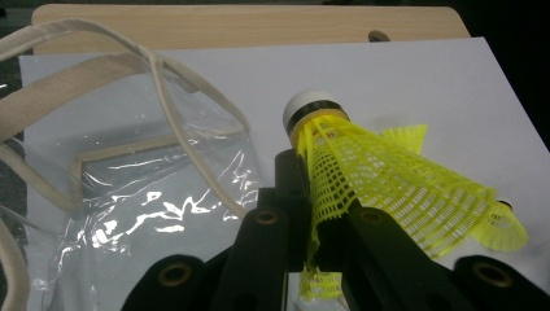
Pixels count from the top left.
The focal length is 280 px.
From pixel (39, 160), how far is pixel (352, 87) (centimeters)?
It's about 41.9cm.
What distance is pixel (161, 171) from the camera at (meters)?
It's roughly 0.328m from the lens.
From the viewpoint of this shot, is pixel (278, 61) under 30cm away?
Nope
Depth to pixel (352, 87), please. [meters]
Looks like 0.450m.
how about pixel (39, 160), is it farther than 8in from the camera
Yep
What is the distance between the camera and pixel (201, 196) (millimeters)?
Around 331mm.
